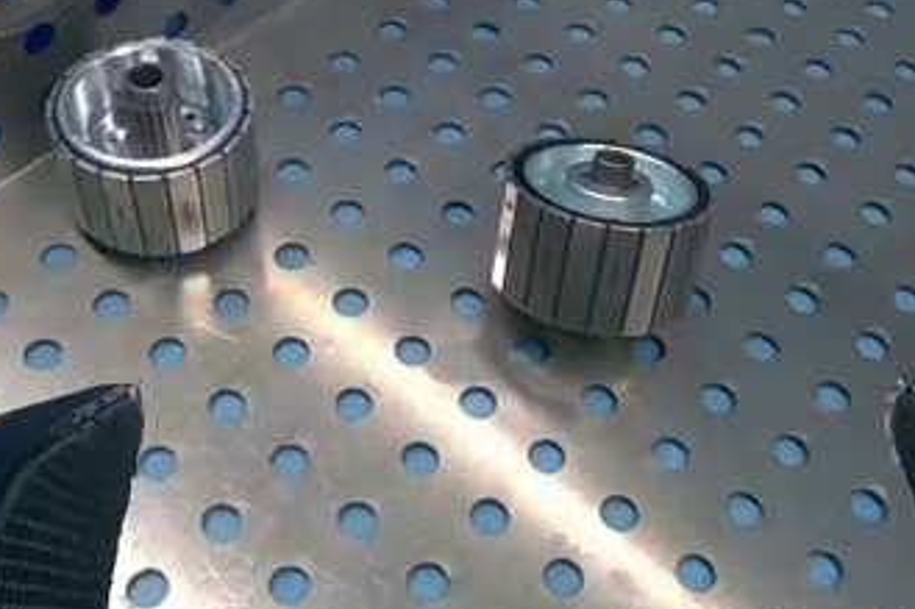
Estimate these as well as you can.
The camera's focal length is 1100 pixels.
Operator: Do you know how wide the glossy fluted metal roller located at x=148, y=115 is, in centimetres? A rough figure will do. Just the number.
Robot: 4
